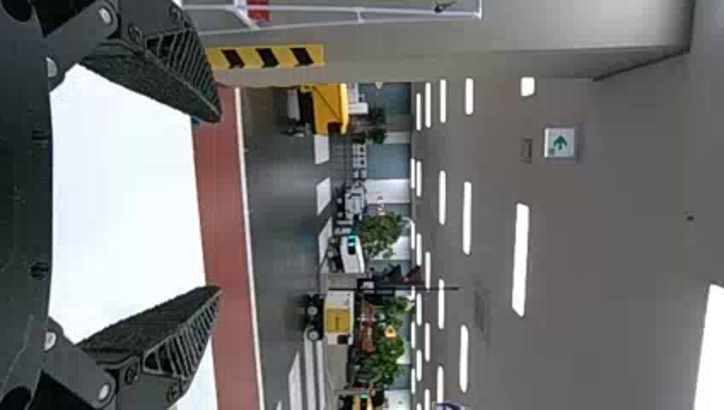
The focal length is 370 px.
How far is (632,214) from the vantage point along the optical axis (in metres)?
2.337

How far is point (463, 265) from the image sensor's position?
6.887 m

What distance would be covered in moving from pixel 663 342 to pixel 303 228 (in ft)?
14.242

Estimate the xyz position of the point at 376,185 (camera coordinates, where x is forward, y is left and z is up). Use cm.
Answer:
(1033.1, -39.7, 50.4)

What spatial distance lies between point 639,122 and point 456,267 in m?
5.468

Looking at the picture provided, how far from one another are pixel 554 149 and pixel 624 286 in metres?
1.104

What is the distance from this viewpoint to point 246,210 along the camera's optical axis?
3257 mm

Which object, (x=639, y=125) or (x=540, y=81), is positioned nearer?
(x=639, y=125)

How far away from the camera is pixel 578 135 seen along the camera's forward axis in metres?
2.894

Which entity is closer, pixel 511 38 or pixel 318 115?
pixel 511 38

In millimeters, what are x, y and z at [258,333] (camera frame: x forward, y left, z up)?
(3506, 985, -1242)

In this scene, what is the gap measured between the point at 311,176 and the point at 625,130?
474.5cm

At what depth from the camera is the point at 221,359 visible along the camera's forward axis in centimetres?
273.9

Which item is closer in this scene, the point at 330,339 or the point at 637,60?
the point at 637,60

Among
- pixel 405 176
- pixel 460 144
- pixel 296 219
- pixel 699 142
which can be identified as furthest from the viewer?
pixel 405 176

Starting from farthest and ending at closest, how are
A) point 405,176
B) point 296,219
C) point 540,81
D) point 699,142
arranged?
point 405,176 > point 296,219 > point 540,81 > point 699,142

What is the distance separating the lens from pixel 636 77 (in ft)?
7.466

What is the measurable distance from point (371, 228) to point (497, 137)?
4956mm

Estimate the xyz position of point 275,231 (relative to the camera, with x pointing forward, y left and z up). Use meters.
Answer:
(4.155, 0.970, -0.315)

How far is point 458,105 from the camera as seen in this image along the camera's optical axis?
279.02 inches

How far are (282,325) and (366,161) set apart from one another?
6.608 metres

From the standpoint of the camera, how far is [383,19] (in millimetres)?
1817

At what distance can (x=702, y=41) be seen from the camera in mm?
1815
